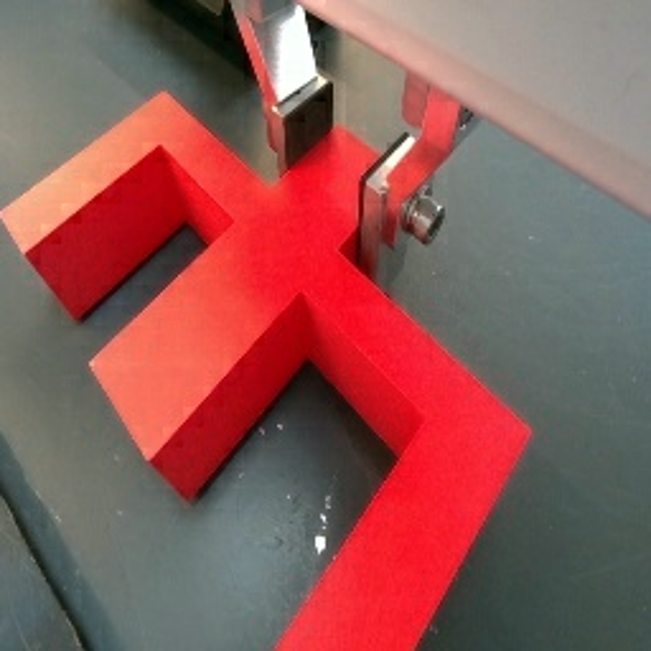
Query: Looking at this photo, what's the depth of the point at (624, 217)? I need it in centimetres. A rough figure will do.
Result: 17 centimetres, roughly.
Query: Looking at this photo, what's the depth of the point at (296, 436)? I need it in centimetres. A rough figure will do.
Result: Close to 13 centimetres.
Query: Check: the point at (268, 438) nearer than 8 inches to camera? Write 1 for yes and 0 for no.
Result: 1
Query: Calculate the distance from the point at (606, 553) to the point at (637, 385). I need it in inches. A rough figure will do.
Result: Approximately 2 inches.
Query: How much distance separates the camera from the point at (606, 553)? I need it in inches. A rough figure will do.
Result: Its depth is about 5 inches.
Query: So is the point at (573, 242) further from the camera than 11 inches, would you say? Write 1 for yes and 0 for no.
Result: 0
